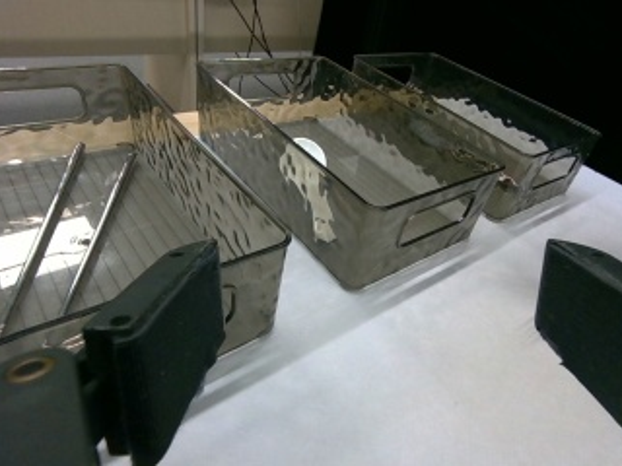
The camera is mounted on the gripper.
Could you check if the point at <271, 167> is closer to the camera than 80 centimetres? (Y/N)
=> Y.
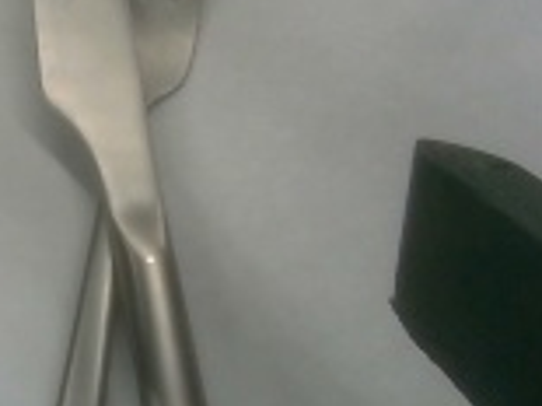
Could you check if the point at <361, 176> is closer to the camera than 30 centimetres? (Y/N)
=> Y.
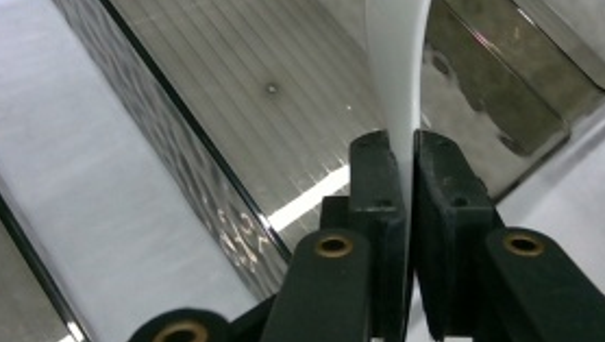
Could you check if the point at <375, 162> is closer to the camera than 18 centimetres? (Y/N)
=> Y.
